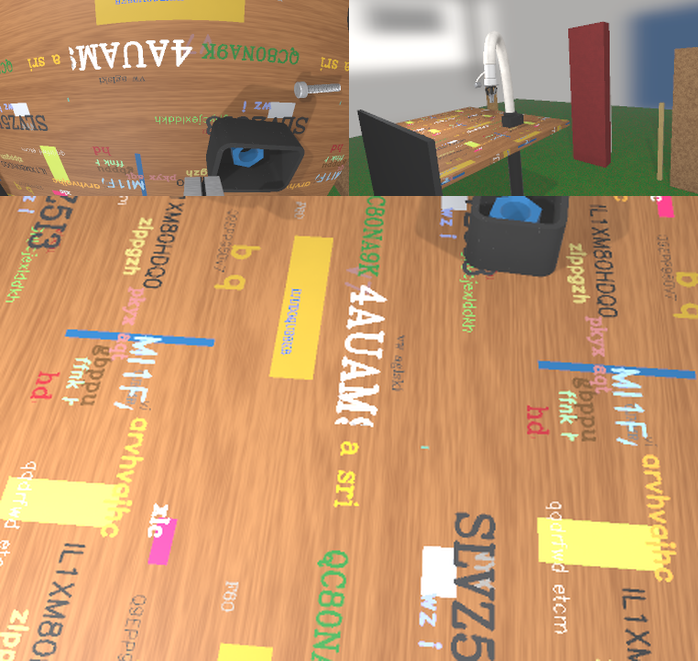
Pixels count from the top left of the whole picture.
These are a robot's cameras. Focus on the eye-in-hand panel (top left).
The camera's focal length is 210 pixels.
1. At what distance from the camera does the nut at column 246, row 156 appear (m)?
Around 0.246 m.
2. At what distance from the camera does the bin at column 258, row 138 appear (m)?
Around 0.203 m.
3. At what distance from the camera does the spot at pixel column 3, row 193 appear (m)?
Around 0.341 m.
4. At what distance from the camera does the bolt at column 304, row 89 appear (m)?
Around 0.199 m.
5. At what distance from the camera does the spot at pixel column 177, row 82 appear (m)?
Around 0.224 m.
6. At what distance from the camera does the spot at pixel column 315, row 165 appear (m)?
Around 0.267 m.
